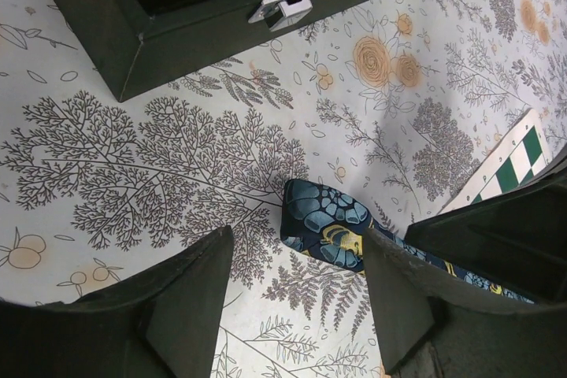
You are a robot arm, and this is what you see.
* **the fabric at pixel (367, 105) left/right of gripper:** right
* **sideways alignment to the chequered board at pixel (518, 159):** 9.8 inches to the right
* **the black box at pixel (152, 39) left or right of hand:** left
